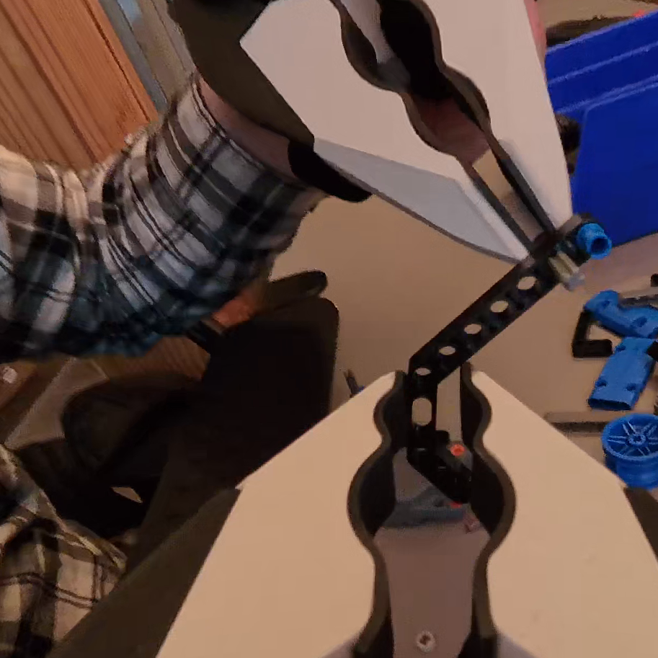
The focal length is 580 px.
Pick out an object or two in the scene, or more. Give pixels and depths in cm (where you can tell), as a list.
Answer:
- beam (480,331)
- blue pin (592,239): 11.8 cm

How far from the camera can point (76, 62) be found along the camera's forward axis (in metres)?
0.679

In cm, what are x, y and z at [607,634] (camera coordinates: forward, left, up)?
(6.0, -3.4, -3.7)

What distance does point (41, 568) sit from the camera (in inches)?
11.45

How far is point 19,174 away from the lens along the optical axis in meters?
0.388

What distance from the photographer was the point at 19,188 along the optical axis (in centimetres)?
38.3

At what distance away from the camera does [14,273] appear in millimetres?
378

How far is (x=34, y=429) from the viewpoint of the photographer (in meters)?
2.138

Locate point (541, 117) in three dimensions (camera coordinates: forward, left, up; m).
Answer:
(0.134, -0.049, 0.046)

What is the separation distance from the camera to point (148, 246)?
368mm

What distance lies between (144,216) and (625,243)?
320 mm

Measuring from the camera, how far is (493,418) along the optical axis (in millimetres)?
108

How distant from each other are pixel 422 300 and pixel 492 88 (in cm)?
31.7
